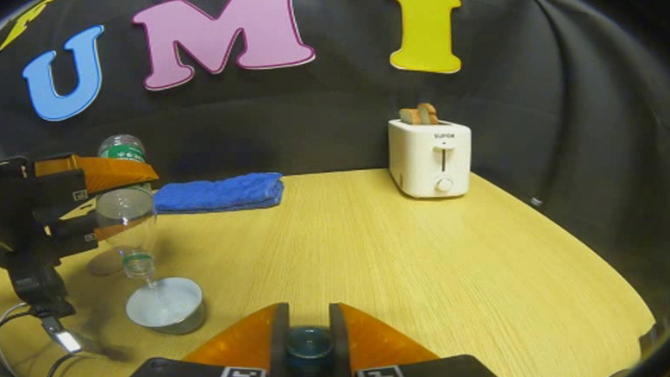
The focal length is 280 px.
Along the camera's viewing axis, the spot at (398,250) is 38 cm out.
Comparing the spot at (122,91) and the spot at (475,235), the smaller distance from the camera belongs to the spot at (475,235).
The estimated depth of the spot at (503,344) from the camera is 19 cm.
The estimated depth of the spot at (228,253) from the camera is 39 cm.
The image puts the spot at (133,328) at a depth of 22 cm.
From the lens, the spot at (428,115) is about 59 cm away.
